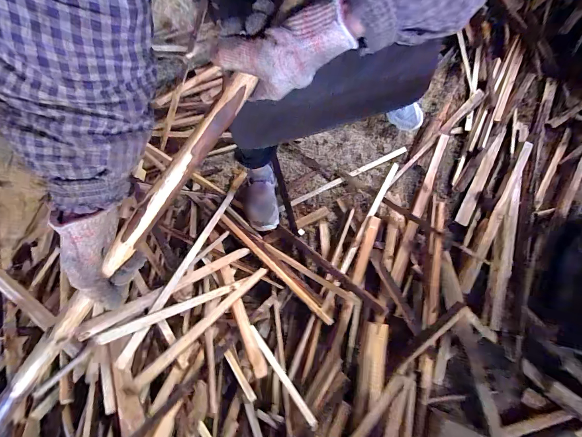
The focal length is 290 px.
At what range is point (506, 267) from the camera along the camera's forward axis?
0.820 metres

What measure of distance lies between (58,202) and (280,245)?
621mm

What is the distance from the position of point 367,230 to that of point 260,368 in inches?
17.89

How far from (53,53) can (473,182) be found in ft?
3.364

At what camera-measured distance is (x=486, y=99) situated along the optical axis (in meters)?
0.967

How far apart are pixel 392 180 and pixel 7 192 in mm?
1240

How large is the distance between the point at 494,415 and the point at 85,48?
109.0 cm

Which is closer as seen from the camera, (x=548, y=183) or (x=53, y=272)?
(x=53, y=272)

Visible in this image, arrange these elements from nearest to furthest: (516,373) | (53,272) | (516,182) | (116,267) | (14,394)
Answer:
1. (116,267)
2. (14,394)
3. (53,272)
4. (516,373)
5. (516,182)

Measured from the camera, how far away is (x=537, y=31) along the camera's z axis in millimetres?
1033

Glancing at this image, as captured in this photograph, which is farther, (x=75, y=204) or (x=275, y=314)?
(x=275, y=314)

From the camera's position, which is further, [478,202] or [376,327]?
[478,202]

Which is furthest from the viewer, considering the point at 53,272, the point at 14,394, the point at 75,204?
the point at 53,272

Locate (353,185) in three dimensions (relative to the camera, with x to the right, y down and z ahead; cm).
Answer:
(20.0, -10.6, 91.8)

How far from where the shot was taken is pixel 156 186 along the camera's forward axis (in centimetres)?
32.7

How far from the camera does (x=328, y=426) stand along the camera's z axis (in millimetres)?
705

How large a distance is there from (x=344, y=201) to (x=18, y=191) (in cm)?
105.2

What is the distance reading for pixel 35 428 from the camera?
0.521 meters

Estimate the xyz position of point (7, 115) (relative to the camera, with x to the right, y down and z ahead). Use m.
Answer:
(-0.247, -0.090, 0.251)

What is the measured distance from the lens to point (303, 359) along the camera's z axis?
0.775 m

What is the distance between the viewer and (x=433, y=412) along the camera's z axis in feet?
2.467

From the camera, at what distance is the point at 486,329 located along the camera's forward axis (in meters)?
0.772

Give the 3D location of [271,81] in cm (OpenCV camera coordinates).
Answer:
(-2.0, -13.6, 28.6)
